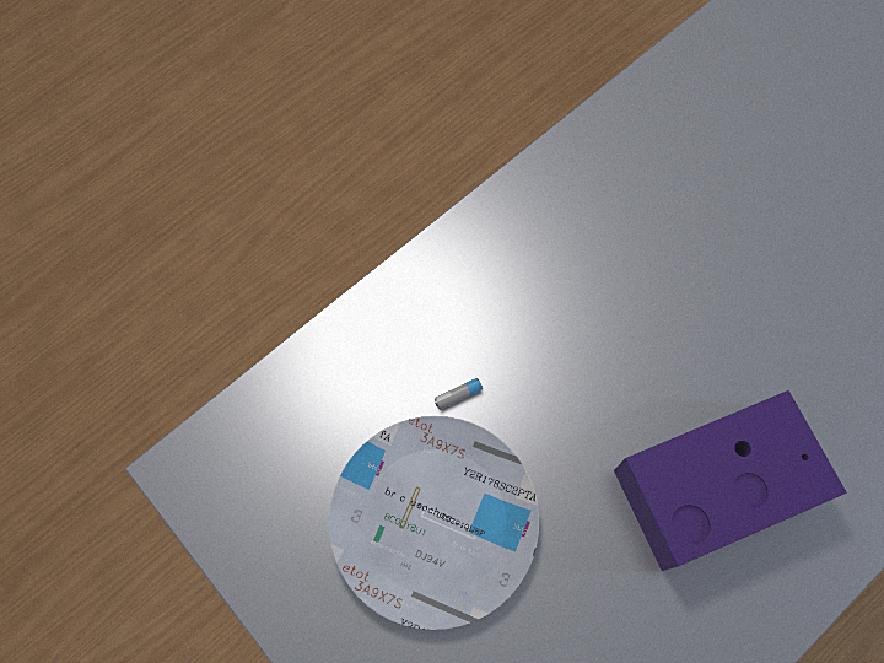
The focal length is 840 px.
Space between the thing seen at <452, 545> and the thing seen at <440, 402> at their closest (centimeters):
1.4
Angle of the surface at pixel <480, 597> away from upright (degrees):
64
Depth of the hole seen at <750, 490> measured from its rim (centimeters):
0.3
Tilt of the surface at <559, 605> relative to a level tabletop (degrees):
0
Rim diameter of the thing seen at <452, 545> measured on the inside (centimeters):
20.0
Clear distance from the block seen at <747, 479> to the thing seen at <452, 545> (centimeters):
8.5
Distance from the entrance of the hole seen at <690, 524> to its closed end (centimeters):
0.4
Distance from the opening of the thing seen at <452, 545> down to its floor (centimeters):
1.5
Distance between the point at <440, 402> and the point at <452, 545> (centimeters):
14.2
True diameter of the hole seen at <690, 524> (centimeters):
3.5
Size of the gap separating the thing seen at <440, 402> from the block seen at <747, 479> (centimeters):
15.4
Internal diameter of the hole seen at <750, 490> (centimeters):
3.2
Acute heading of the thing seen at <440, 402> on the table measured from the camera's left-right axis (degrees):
26
